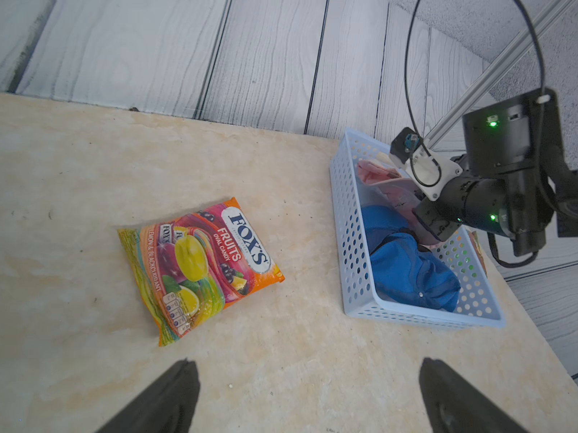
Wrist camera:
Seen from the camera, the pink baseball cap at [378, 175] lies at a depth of 42.2 centimeters.
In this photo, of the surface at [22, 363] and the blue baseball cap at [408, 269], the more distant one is the blue baseball cap at [408, 269].
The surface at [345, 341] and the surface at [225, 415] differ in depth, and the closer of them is the surface at [225, 415].
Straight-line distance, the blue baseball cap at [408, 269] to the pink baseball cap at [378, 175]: 15.9 centimeters.
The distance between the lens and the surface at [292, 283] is 33.2 centimeters.
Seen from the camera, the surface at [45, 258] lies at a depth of 24.6 centimeters.
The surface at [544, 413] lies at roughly 38.3 centimeters from the camera.
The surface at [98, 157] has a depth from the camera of 32.3 centimeters.
